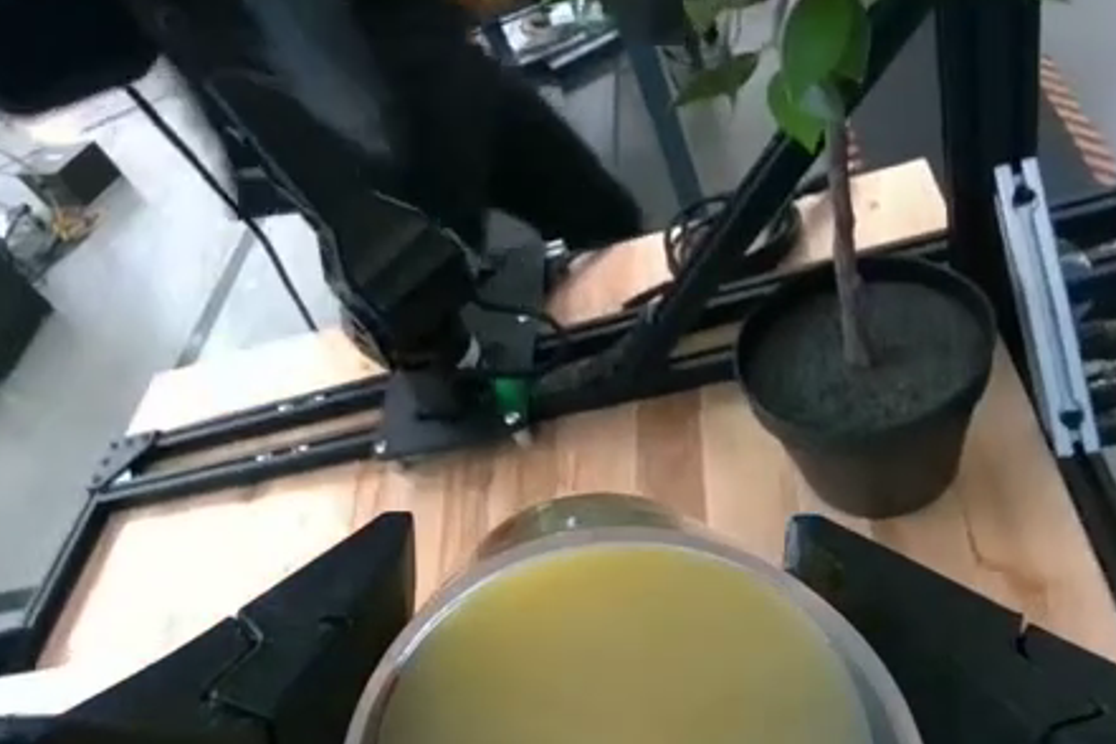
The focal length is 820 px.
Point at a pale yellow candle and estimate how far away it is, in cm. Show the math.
Pixel: (626, 732)
Edge pixels: (385, 711), (861, 711)
Size in the image = 861 − 385 = 476 px
Physical size ≈ 4.1 cm
Depth = focal length × physical size / size in the image = 820 × 4.1 / 476 = 7.1 cm
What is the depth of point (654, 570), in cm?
7.0
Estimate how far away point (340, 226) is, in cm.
51.1
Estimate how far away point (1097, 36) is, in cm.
194.0
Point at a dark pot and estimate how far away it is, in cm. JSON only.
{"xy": [879, 471], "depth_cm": 39.5}
